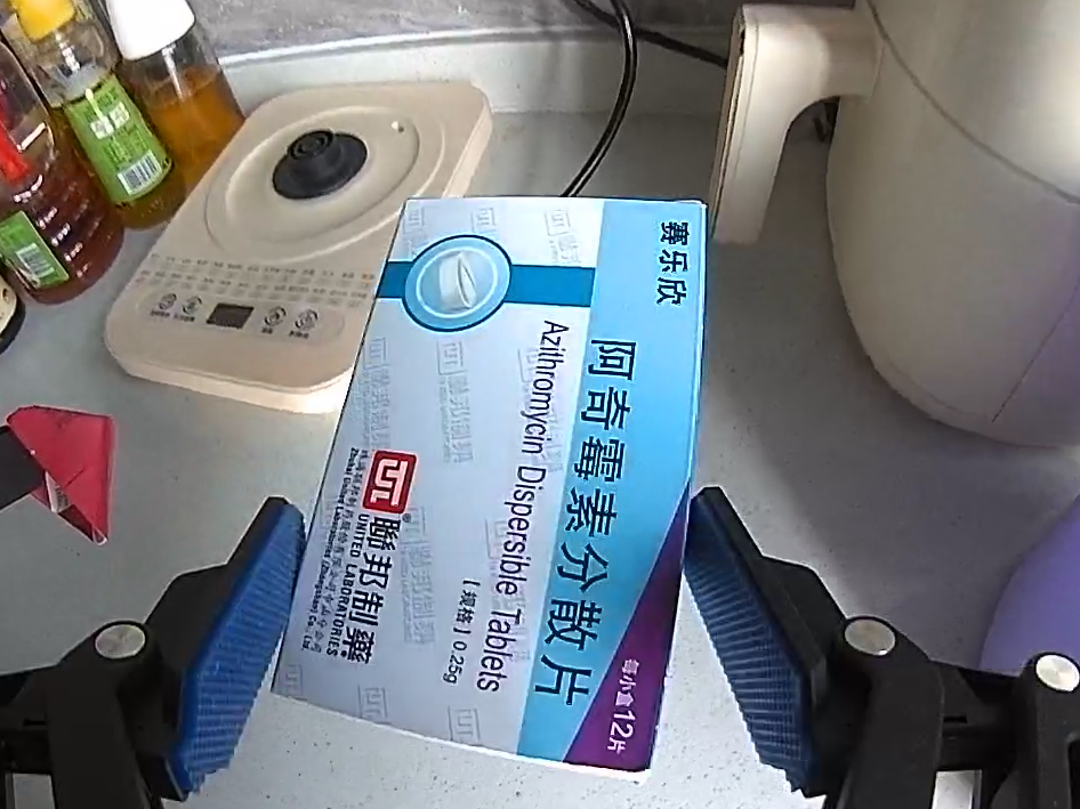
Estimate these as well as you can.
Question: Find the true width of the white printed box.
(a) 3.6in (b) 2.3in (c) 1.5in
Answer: b

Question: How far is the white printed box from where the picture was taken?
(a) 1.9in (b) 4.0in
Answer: b

